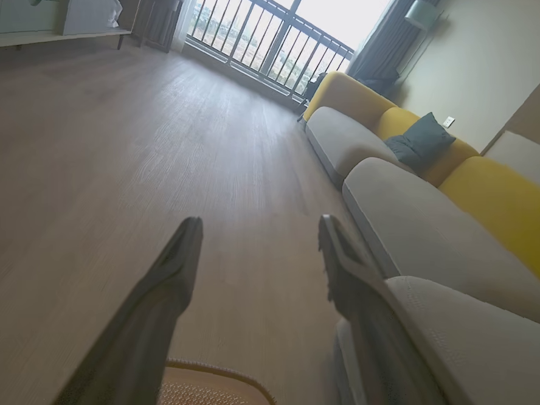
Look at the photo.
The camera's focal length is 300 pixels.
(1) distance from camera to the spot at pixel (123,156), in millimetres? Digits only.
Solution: 1131
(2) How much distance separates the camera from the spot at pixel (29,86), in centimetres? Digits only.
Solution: 121.8
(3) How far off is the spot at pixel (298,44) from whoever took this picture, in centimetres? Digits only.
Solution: 350.3
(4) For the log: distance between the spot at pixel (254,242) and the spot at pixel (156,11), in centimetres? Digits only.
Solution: 276.8
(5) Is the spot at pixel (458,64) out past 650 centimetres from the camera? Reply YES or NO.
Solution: NO
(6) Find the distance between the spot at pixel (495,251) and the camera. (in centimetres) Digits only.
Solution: 116.1
